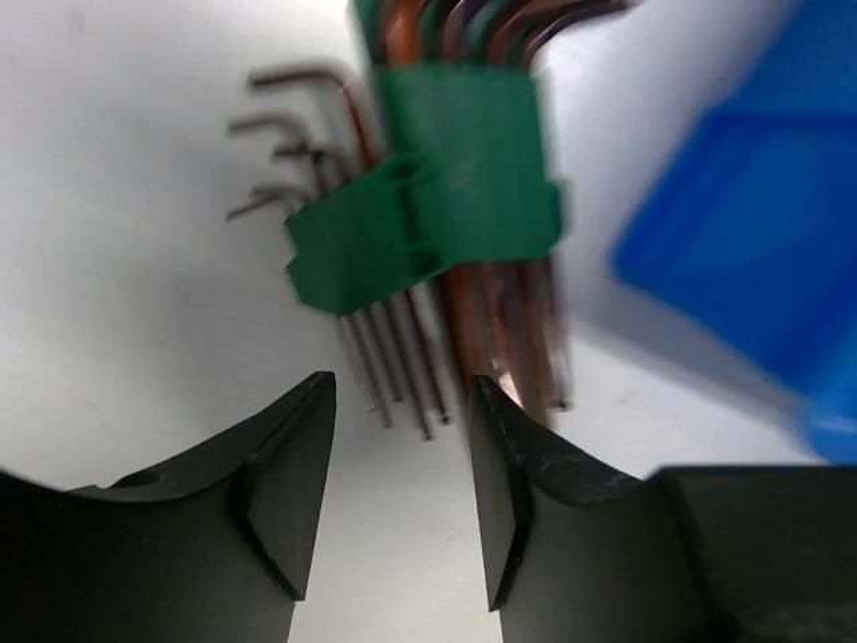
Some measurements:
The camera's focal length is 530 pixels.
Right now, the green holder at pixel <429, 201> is 52 mm from the gripper tips.
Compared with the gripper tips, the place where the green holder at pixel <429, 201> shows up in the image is higher.
